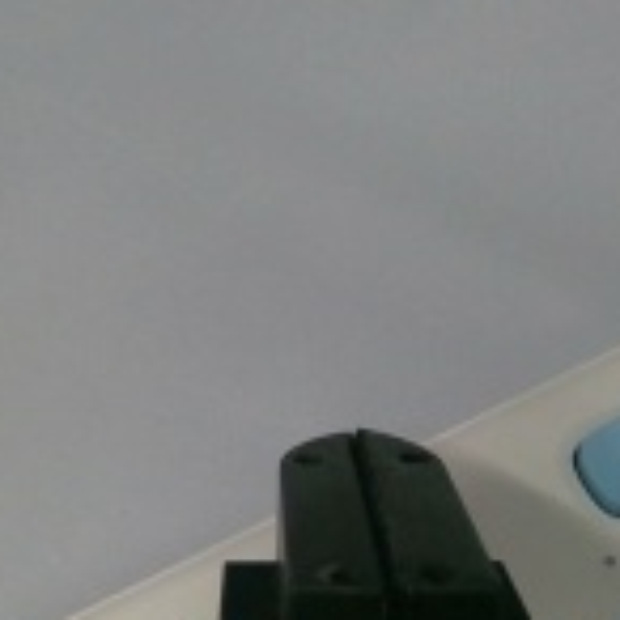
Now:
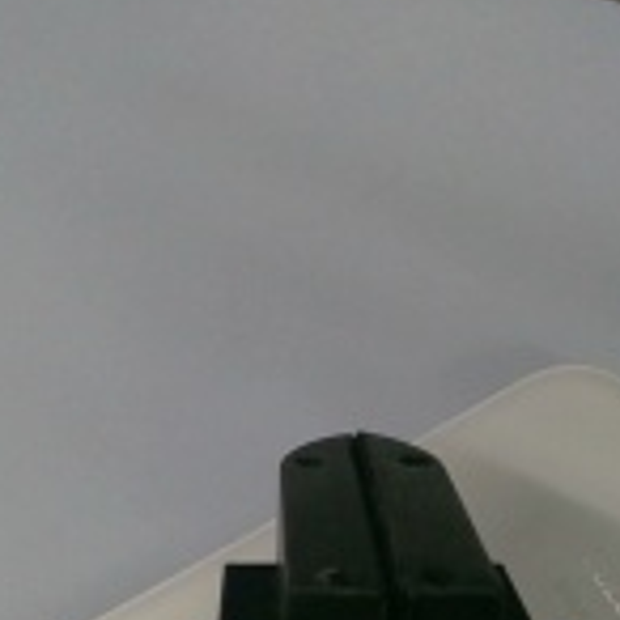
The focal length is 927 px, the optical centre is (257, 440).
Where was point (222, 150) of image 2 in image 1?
[460, 49]
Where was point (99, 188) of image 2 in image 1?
[329, 89]
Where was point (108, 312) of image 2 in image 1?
[340, 205]
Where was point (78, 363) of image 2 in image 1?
[309, 254]
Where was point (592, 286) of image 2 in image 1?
out of view
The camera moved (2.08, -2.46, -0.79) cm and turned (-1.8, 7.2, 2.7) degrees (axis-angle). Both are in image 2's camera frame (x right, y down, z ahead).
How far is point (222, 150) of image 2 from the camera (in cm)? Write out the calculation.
Same point in image 1: (460, 49)
Lens distortion: small
Corrected for the turn = (460, 49) rotated by (1.8, -7.2, -2.7) degrees = (323, 15)
Parallax in y = 15 - 150 = -135 px
Pixels from centre = 15 - 440 = -425 px
Depth = (focal length × move down - pixels from centre × move ahead) / parallax = (927 × (-2.46) - (-425) × (-0.79)) / (-135) = (-2280.42 - 335.75) / (-135) = -2616.17 / (-135) = 19.4 cm
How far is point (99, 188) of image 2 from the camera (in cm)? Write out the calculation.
Same point in image 1: (329, 89)
Lens distortion: small
Corrected for the turn = (329, 89) rotated by (1.8, -7.2, -2.7) degrees = (195, 55)
Parallax in y = 55 - 188 = -133 px
Pixels from centre = 55 - 440 = -385 px
Depth = (focal length × move down - pixels from centre × move ahead) / parallax = (927 × (-2.46) - (-385) × (-0.79)) / (-133) = (-2280.42 - 304.15) / (-133) = -2584.57 / (-133) = 19.4 cm
